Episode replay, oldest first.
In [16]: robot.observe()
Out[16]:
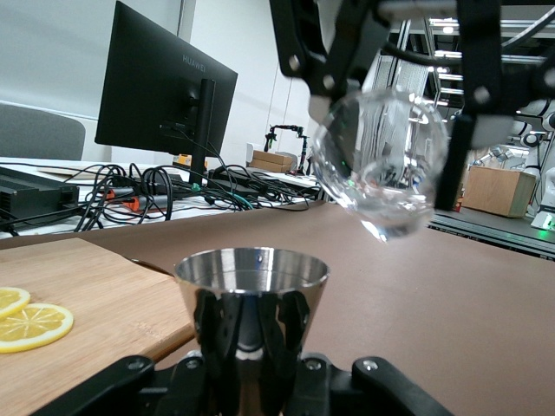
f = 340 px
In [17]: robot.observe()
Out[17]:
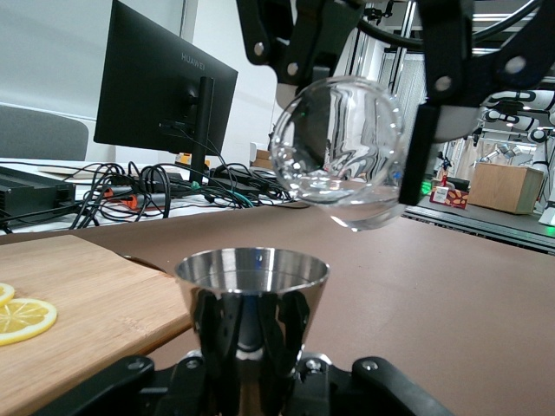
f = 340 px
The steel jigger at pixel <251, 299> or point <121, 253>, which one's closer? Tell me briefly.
The steel jigger at pixel <251, 299> is nearer.
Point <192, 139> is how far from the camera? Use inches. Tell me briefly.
Approximately 43.0 in.
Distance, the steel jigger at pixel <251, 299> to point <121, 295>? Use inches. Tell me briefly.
Looks like 10.6 in.
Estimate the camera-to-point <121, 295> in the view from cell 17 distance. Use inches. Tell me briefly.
It's about 12.2 in away.
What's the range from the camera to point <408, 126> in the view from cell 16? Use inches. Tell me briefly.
Roughly 9.2 in.
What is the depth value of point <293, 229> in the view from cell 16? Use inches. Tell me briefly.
That's 31.4 in.
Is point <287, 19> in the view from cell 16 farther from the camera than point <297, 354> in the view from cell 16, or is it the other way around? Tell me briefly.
Point <287, 19> in the view from cell 16, I'd say.
